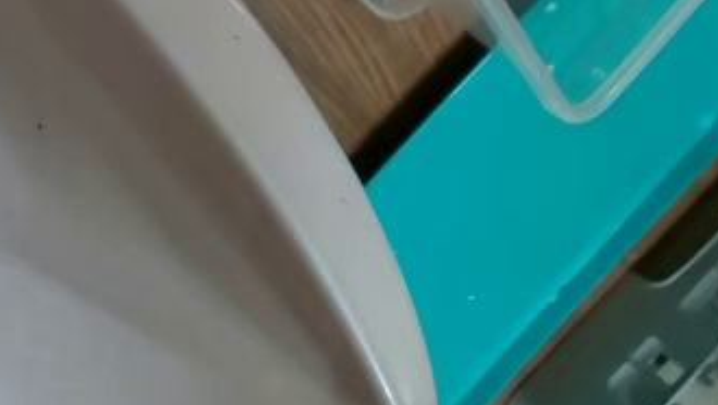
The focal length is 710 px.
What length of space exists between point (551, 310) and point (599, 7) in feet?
0.866

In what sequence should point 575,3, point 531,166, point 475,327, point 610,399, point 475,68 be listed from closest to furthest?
point 475,68
point 575,3
point 531,166
point 475,327
point 610,399

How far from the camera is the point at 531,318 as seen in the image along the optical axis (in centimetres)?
54.4

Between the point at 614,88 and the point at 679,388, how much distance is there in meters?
0.438

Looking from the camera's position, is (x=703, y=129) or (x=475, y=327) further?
(x=703, y=129)

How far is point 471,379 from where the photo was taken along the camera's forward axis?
53.9 centimetres

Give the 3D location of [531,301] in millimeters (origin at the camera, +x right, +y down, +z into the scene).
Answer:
(132, 75, 525)

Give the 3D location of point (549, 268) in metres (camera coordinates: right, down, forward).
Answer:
(0.141, 0.049, 0.510)

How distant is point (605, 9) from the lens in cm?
36.5

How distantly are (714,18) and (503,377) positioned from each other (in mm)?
304

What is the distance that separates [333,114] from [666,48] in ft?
0.831

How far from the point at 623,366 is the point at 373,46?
422mm

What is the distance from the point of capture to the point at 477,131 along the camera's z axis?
0.359 metres

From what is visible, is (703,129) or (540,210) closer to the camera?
(540,210)

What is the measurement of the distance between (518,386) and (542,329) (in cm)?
9.4

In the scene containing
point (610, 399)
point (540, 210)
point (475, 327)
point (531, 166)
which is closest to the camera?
point (531, 166)

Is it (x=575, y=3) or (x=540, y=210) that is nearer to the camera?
(x=575, y=3)

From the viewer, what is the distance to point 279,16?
10.20 inches

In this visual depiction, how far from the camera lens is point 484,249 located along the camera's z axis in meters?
0.435

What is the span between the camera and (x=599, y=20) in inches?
14.49

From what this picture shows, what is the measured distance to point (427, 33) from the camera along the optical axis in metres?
0.306

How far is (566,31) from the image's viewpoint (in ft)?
1.172

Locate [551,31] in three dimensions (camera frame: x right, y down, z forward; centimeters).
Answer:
(9.8, -8.6, 35.0)
